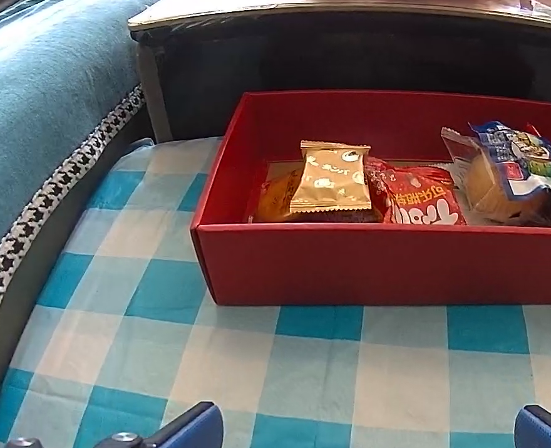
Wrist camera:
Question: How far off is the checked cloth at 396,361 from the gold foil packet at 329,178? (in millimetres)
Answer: The segment joining the gold foil packet at 329,178 and the checked cloth at 396,361 has a length of 125 mm.

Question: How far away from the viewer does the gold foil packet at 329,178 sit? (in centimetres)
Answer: The estimated depth of the gold foil packet at 329,178 from the camera is 30.6 cm.

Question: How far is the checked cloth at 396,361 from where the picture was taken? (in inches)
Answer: The depth of the checked cloth at 396,361 is 10.4 in.

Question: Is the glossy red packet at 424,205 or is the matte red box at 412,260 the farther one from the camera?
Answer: Between the glossy red packet at 424,205 and the matte red box at 412,260, the greater distance from the camera belongs to the glossy red packet.

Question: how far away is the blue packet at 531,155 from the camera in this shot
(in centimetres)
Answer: From where the picture was taken, the blue packet at 531,155 is about 27.9 cm away.

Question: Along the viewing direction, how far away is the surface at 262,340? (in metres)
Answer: The surface at 262,340 lies at roughly 0.287 m from the camera.

